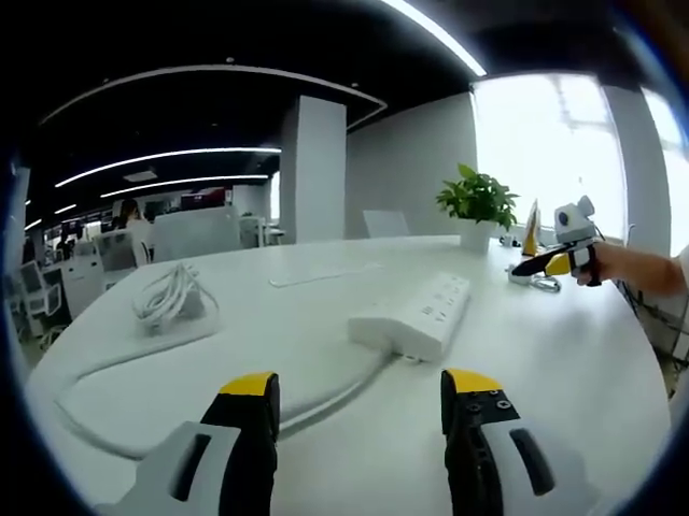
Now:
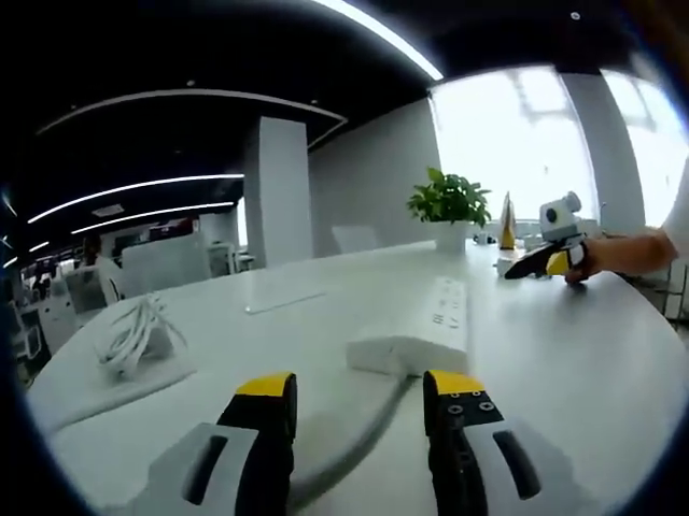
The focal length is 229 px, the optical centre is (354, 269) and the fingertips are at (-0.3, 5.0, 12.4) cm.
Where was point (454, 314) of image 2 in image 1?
[445, 308]
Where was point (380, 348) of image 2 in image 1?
[371, 327]
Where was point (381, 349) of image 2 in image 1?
[372, 328]
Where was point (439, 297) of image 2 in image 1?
[437, 291]
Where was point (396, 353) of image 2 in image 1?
[383, 332]
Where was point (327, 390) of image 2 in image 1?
[325, 357]
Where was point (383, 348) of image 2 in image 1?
[374, 327]
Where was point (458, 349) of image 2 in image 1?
[435, 337]
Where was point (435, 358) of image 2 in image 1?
[416, 343]
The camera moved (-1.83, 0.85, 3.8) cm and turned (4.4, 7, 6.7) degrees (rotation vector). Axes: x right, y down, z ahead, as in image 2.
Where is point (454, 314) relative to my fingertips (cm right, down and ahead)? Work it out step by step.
In image 1: (445, 308)
Lens distortion: small
With the camera's turn undone = (445, 308) rotated by (-4.4, -7, -6.7) degrees = (420, 315)
Shift in x = 420 - 454 = -34 px
Pixels from centre = 420 - 354 = 66 px
Depth = (focal length * move right - pixels from centre * move ahead) / shift = (229 * (-1.83) - 66 * 3.8) / (-34) = (-419.07 - 250.8) / (-34) = -669.87 / (-34) = 19.7 cm
Right of the camera: about 9.4 cm
Down from the camera: about 4.2 cm
From the fingertips = (right, down, depth) - fingertips = (9.4, 4.2, 19.7) - (-0.3, 5.0, 12.4) = (9.7, -0.8, 7.3) cm
Between the fingers? no
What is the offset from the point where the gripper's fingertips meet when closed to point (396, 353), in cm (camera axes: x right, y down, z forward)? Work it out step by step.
In image 1: (383, 332)
Lens distortion: small
With the camera's turn undone = (383, 332) rotated by (-4.4, -7, -6.7) degrees = (364, 348)
Shift in x = 364 - 396 = -32 px
Pixels from centre = 364 - 354 = 10 px
Depth = (focal length * move right - pixels from centre * move ahead) / shift = (229 * (-1.83) - 10 * 3.8) / (-32) = (-419.07 - 38) / (-32) = -457.07 / (-32) = 14.3 cm
Right of the camera: about 2.8 cm
Down from the camera: about 5.5 cm
From the fingertips = (right, down, depth) - fingertips = (2.8, 5.5, 14.3) - (-0.3, 5.0, 12.4) = (3.1, 0.5, 1.9) cm
Between the fingers? no
